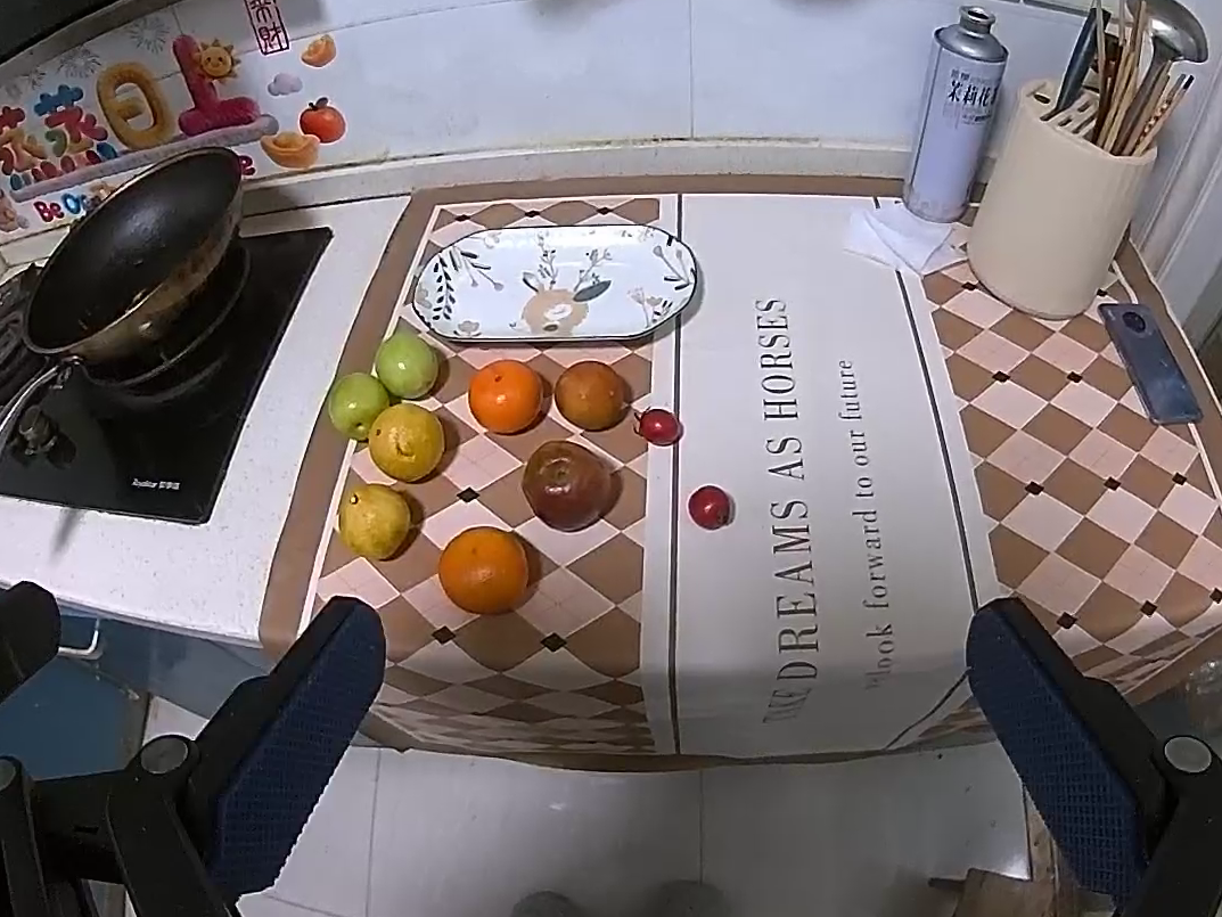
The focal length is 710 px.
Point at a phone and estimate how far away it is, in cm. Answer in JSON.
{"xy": [1148, 374], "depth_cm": 59.4}
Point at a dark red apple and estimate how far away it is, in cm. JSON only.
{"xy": [568, 483], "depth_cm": 50.2}
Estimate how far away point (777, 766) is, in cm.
109.7
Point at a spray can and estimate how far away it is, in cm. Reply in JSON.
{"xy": [954, 116], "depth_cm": 63.5}
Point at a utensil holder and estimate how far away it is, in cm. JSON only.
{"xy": [1060, 226], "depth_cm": 56.6}
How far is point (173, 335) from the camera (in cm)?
57.4
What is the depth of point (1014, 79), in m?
0.673
